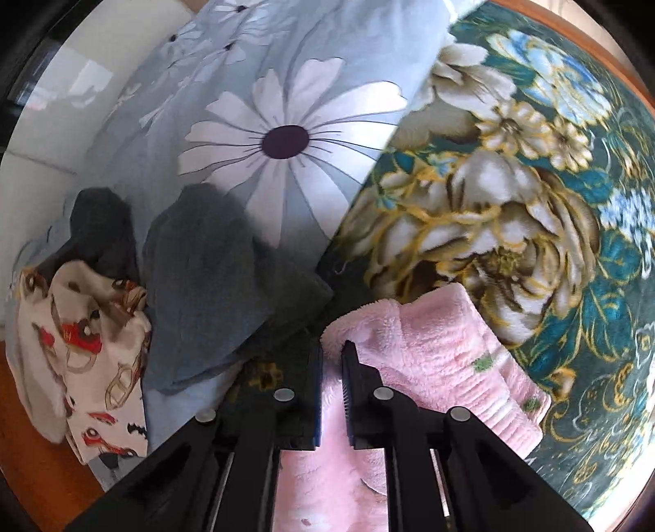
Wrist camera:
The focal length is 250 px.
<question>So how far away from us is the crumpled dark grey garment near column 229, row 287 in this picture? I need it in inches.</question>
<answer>6.4</answer>
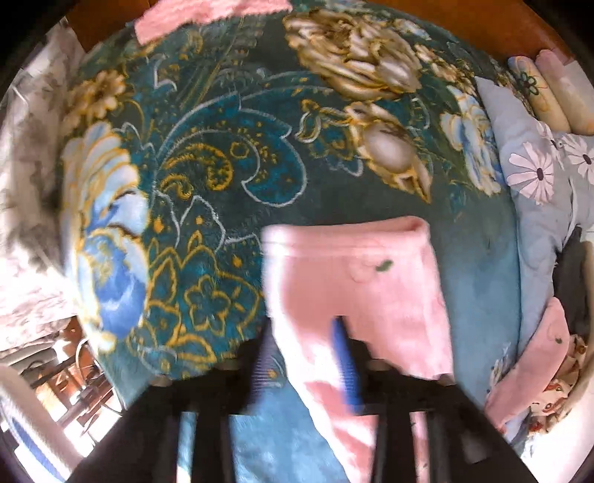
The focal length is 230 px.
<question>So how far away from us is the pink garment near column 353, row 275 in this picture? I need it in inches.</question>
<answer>7.3</answer>
